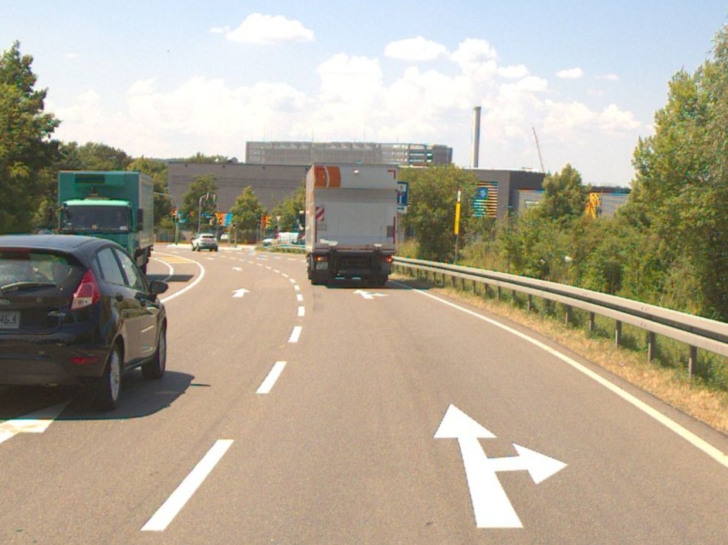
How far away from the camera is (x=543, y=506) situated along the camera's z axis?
23.8ft

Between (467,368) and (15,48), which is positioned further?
(15,48)

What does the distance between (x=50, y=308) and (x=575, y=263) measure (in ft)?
190

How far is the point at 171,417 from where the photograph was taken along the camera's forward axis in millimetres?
10738

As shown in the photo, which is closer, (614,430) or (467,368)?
(614,430)

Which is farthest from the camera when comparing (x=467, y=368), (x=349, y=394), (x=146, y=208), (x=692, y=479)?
(x=146, y=208)

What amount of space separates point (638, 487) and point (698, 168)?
109 ft

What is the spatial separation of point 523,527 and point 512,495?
0.88 m

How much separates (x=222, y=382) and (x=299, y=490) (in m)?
5.68

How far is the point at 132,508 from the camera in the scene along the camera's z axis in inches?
285

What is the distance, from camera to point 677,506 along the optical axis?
7255mm

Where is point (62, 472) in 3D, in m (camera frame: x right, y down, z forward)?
(-1.96, 1.24, 8.33)

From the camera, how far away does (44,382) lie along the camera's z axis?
31.5ft

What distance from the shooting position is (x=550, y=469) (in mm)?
8436

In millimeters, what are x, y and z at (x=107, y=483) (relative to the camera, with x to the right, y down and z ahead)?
(-1583, 1250, 7911)

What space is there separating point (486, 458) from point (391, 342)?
9.62 metres

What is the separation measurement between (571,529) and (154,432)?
431 centimetres

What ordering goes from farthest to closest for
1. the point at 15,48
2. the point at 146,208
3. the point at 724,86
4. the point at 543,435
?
the point at 15,48, the point at 146,208, the point at 724,86, the point at 543,435

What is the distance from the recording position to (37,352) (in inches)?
378

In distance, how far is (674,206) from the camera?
38.9 metres

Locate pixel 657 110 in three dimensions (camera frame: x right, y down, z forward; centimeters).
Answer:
(986, -520, 4124)

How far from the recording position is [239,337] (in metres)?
19.3
